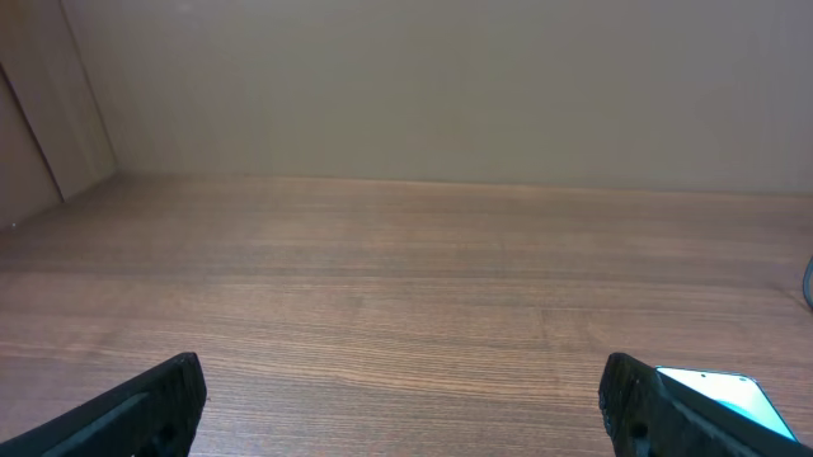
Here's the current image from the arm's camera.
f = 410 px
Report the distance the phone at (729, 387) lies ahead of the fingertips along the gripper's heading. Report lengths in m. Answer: 0.142 metres
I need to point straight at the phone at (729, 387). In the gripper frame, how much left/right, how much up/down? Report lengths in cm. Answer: 23.1 centimetres to the right / 15.8 centimetres down
